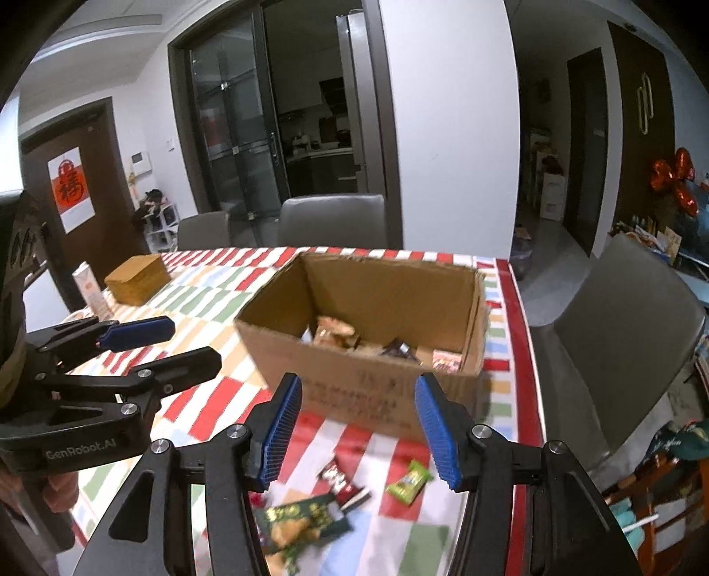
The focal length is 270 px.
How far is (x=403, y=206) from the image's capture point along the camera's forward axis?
1.34 meters

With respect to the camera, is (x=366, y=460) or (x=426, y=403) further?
(x=366, y=460)

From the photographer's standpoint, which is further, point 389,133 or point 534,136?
point 534,136

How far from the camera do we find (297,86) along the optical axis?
2719 mm

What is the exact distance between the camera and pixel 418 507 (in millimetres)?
217

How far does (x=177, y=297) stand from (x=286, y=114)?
12.318 ft

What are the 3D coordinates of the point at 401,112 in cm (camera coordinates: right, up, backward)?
(20.2, 90.2, -103.5)

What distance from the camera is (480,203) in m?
1.19

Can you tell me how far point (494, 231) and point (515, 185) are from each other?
273mm

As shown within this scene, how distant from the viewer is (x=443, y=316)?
1.083 ft

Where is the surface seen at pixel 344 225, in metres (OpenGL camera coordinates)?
(-0.042, 0.238, -0.792)

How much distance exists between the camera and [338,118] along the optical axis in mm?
3096

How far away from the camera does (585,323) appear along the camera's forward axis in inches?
20.97

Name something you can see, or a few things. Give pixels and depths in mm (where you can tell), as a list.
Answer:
- dark red packet [341,481]: 236 mm
- white carton [91,290]
- small green packet [409,481]: 233 mm
- chip bag [301,523]: 194 mm

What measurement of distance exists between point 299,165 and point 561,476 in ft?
12.22

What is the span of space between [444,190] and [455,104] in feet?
1.46

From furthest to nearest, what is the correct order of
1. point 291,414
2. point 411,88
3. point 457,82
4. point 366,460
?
point 411,88 > point 457,82 > point 366,460 > point 291,414

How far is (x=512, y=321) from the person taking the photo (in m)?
0.41
